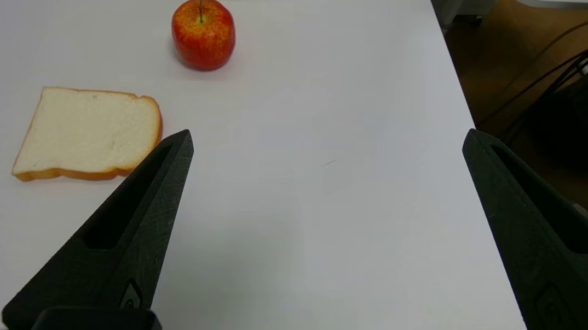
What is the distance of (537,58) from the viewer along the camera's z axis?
65.71 inches

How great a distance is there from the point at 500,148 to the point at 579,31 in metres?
2.289

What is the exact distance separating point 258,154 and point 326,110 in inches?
4.23

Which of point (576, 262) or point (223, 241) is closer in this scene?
point (576, 262)

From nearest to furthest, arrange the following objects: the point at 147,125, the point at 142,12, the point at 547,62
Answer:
the point at 147,125 → the point at 142,12 → the point at 547,62

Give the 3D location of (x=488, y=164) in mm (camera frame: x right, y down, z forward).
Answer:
(56, 0, 102)

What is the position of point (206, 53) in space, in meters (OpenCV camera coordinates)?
(-0.104, -0.132, 0.418)

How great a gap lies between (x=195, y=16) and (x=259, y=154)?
7.09 inches

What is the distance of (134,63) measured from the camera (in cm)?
45.4

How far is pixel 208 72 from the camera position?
1.506 ft

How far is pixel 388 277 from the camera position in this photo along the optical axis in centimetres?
36.4

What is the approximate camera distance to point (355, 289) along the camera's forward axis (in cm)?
35.6

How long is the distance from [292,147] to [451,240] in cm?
20.6

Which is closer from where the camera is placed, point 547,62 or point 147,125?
point 147,125

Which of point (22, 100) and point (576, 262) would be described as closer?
point (576, 262)

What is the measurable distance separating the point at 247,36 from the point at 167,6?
127 mm

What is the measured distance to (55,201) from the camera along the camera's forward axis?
36.1 centimetres

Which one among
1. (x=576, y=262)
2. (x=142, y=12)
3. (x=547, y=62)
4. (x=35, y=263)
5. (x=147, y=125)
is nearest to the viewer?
(x=576, y=262)

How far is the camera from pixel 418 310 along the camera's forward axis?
35.4cm

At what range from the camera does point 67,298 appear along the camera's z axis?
6.2 cm

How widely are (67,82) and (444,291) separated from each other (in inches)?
19.41

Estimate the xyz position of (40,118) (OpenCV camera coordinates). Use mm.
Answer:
(-272, -50, 378)

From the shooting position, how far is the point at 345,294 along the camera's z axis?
13.92 inches
